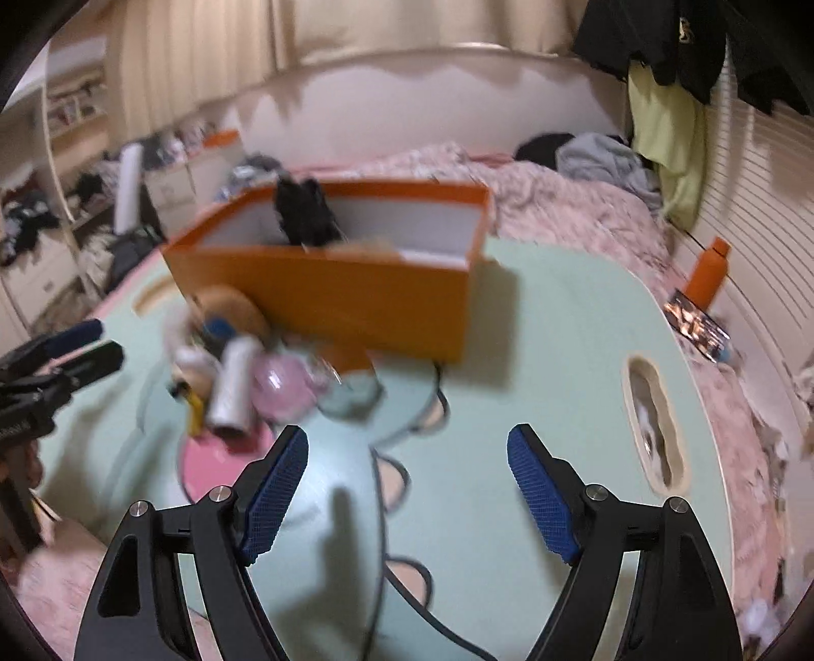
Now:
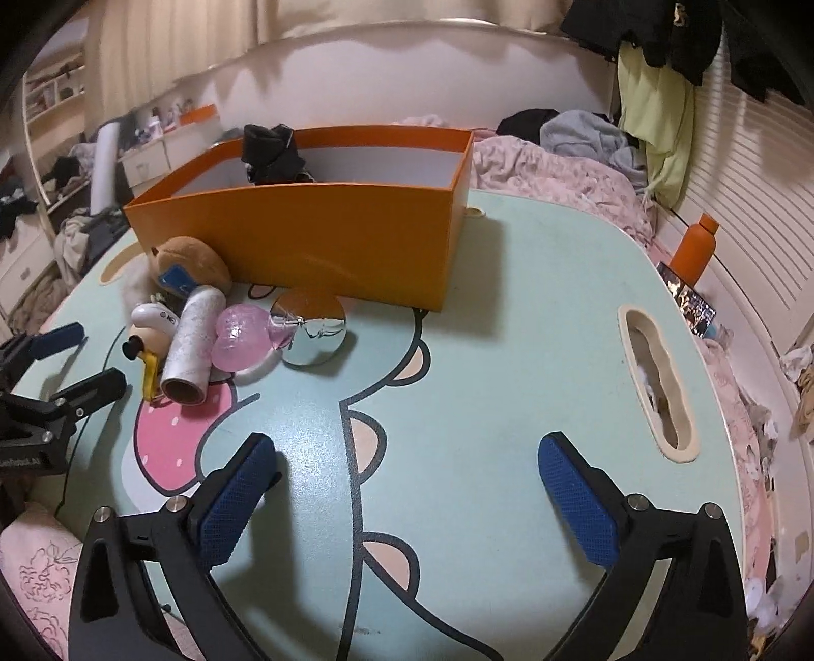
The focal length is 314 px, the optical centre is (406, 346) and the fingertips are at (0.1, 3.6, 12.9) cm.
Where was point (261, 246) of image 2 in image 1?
[297, 302]
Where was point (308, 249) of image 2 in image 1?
[341, 309]
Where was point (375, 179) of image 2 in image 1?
[399, 241]
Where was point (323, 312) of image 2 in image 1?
[354, 367]
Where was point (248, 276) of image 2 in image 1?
[282, 321]
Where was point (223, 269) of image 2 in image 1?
[260, 319]
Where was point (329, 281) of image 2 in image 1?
[358, 335]
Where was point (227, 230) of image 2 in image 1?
[264, 284]
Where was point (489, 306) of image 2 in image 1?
[503, 357]
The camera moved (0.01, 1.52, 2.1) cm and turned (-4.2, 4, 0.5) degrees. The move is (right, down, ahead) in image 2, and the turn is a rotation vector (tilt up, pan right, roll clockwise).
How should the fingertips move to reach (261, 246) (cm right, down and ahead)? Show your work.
In image 1: (297, 302)
Lens distortion: too large to triangulate
Depth ~ 15.4 cm
Right of the camera ~ -8.0 cm
Down from the camera ~ -5.5 cm
From the fingertips = (right, down, depth) - fingertips = (-8.0, -5.5, 15.4) - (0.1, 3.6, 12.9) = (-8.1, -9.1, 2.5) cm
If I closed now, would that point be between the fingertips? no
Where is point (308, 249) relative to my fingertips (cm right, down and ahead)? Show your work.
In image 1: (341, 309)
Lens distortion: too large to triangulate
Depth ~ 14.9 cm
Right of the camera ~ -5.0 cm
Down from the camera ~ -4.9 cm
From the fingertips = (right, down, depth) - fingertips = (-5.0, -4.9, 14.9) - (0.1, 3.6, 12.9) = (-5.1, -8.5, 2.0) cm
If I closed now, would that point be between the fingertips? no
